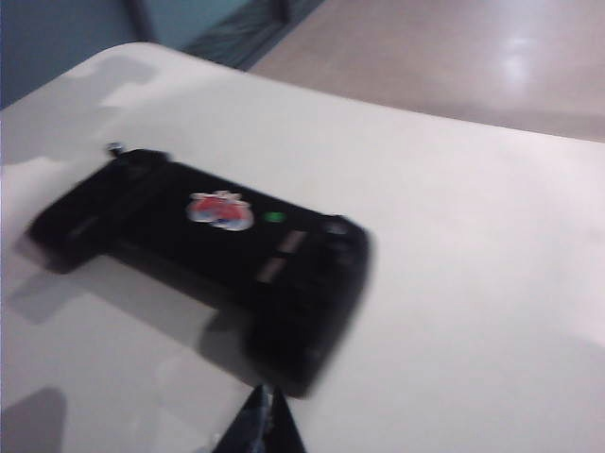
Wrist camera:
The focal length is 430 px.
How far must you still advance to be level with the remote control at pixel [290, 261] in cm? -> Something like 14.5 cm.
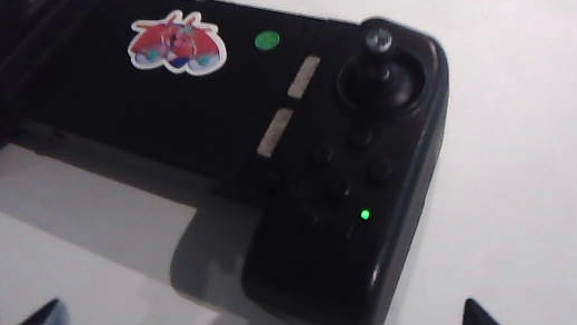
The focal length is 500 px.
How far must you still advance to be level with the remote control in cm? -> Something like 7.8 cm.
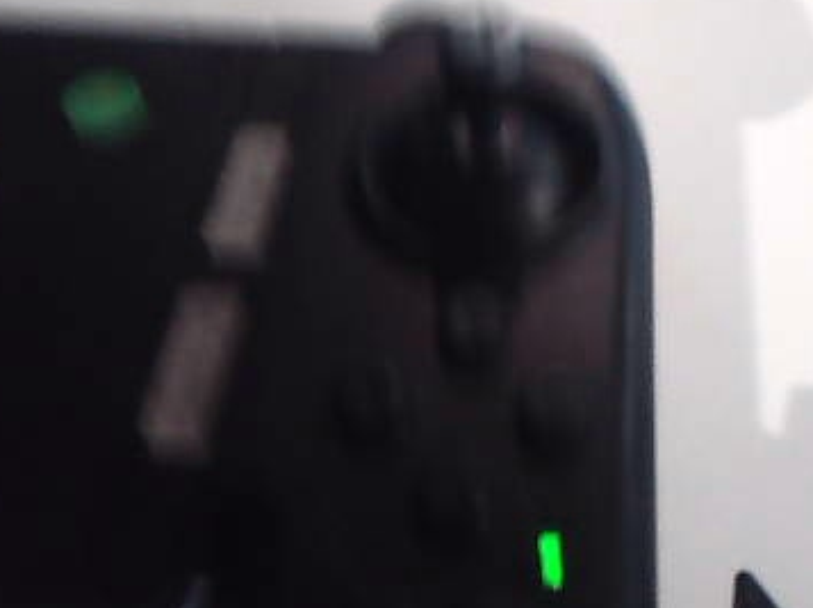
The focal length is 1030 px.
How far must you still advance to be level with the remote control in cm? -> Something like 2.4 cm.
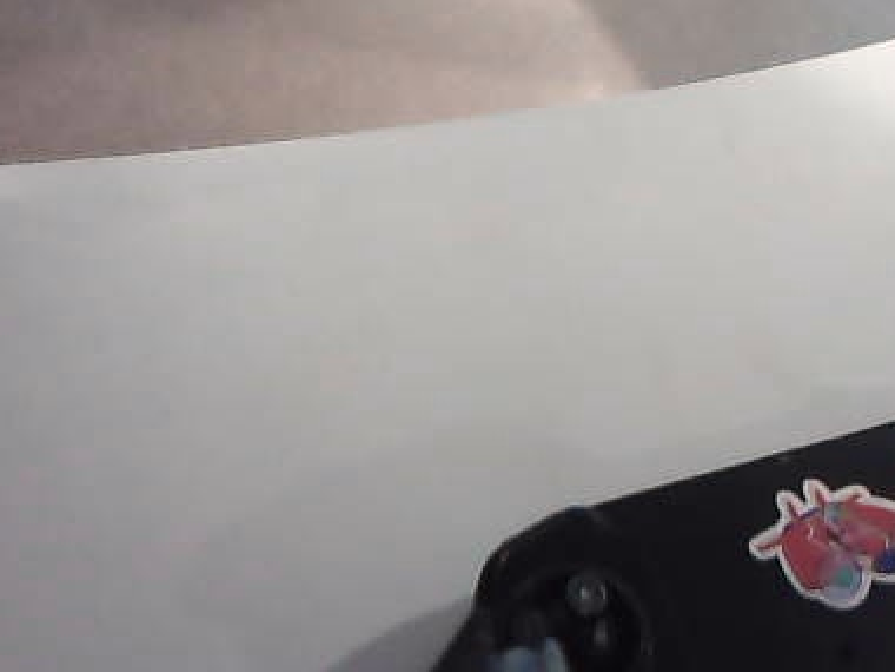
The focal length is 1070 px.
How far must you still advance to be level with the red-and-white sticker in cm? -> Something like 13.9 cm.
